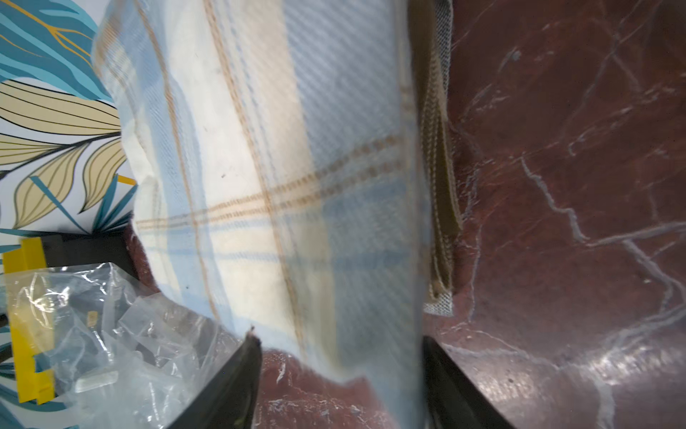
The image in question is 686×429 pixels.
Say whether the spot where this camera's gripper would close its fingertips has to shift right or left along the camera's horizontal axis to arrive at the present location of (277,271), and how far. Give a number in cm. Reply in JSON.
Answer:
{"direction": "left", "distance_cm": 2.9}

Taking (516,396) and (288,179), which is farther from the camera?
(516,396)

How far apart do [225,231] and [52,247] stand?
0.648 meters

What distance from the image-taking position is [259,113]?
95 millimetres

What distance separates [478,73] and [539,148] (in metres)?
0.057

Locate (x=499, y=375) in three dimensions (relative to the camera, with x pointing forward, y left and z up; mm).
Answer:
(157, -106, -100)

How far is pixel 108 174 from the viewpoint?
485mm

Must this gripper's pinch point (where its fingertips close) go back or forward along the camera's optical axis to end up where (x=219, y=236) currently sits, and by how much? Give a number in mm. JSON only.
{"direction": "forward", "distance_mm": 50}

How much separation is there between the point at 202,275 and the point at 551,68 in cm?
25.2

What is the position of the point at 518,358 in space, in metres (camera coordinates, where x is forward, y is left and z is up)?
(0.150, -0.113, -0.085)

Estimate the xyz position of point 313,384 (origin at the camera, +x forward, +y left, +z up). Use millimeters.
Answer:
(255, 25, -171)

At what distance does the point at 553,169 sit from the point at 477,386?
5.46 inches

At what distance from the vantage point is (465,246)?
163 mm

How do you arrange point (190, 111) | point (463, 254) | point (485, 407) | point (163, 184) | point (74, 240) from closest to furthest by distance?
point (485, 407), point (190, 111), point (463, 254), point (163, 184), point (74, 240)

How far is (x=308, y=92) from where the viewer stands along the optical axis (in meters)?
0.080

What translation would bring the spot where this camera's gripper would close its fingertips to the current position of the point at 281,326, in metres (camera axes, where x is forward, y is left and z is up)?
(0.024, 0.028, -0.003)

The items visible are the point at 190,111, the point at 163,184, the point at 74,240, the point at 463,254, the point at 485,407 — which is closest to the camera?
the point at 485,407

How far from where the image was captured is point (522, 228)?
145 millimetres

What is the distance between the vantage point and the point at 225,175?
0.409ft

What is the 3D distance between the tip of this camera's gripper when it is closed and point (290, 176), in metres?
0.066

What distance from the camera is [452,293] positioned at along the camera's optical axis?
0.169 metres

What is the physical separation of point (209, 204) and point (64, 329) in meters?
0.591

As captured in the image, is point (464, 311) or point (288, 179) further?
point (464, 311)

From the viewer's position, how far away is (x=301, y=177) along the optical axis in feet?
0.311

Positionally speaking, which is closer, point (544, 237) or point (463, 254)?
point (544, 237)

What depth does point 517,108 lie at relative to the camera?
0.142m

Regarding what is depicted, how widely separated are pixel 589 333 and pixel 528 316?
2.6cm
